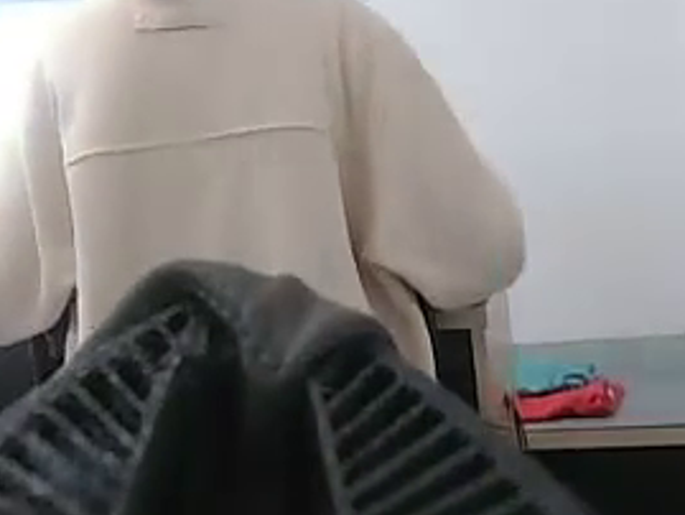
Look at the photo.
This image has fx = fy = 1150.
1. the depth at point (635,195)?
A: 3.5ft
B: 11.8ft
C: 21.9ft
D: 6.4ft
D: 6.4ft
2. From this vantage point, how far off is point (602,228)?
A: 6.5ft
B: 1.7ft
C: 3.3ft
A: 6.5ft
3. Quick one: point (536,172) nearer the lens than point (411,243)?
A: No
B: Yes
A: No
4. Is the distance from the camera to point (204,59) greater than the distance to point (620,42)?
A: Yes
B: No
B: No
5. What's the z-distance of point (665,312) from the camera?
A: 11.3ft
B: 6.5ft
B: 6.5ft
